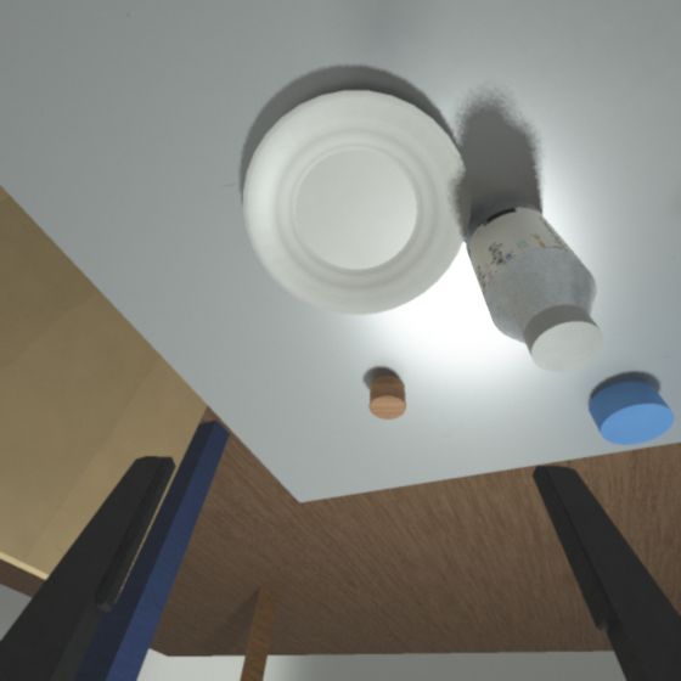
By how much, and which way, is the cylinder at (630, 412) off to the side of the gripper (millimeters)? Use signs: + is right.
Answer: 236
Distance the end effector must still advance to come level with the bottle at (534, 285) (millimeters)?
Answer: 108
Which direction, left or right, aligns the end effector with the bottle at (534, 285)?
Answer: right
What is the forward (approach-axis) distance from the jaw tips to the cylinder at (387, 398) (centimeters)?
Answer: 18.8
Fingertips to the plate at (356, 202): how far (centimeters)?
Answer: 20.1
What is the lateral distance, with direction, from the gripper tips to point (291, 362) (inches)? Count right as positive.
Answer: -2.2
